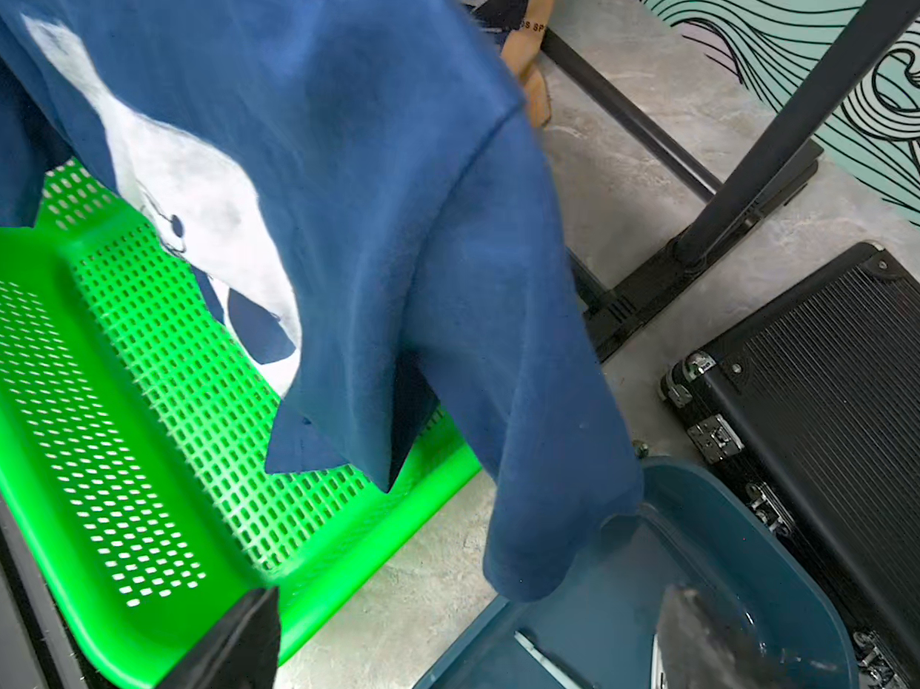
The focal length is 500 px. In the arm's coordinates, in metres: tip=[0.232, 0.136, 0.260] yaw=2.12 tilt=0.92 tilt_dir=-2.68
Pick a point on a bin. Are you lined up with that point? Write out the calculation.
Bin: at (797, 583)
Spot straight below the gripper: (418, 595)
Gap right in the picture ~ 0.213 m
Gap up in the picture ~ 0.008 m
Picture right, in the arm's axes = (cos(yaw), sin(yaw)) = (cos(2.12), sin(2.12)) = (-0.522, 0.853)
Picture up, in the arm's axes = (-sin(yaw), cos(yaw)) = (-0.853, -0.522)
Move = gap right * picture right + gap up * picture up = 0.213 * (-0.522, 0.853) + 0.008 * (-0.853, -0.522) = (-0.118, 0.178) m
New position = tip + move = (0.232, 0.136) + (-0.118, 0.178) = (0.114, 0.314) m
Length of the move = sqrt((-0.118)**2 + 0.178**2) = 0.214 m
Lined up (within 0.02 m)? 0.214 >= 0.02, so no
